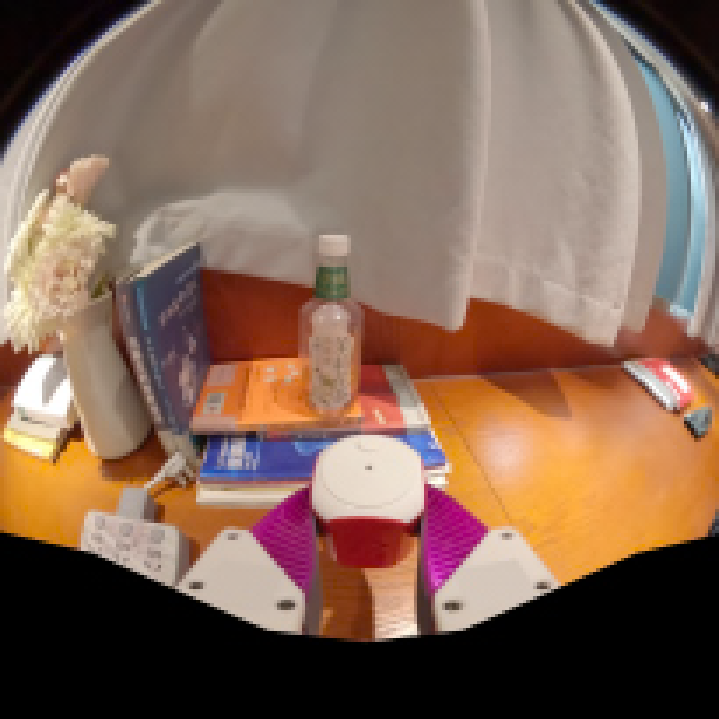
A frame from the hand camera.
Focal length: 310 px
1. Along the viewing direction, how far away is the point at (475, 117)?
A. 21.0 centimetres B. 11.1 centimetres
A
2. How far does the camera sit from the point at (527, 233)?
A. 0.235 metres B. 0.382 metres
B
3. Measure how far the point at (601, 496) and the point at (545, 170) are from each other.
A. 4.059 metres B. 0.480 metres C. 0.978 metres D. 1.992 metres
B
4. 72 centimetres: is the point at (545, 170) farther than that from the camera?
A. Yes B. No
B
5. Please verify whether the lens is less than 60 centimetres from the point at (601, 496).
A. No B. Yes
B
